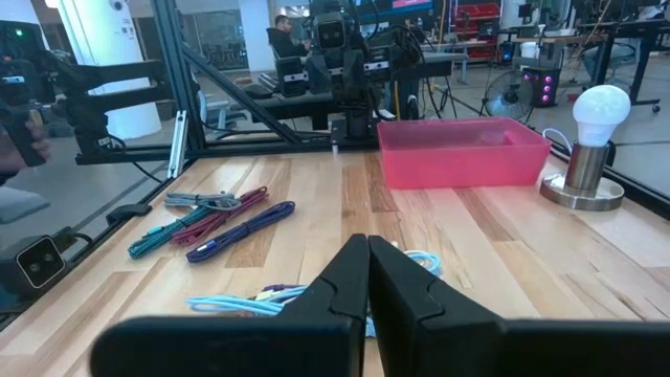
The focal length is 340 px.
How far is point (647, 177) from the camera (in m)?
2.36
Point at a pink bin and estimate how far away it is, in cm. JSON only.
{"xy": [483, 151], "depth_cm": 48.9}
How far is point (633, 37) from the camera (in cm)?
357.5
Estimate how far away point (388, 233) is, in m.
0.42
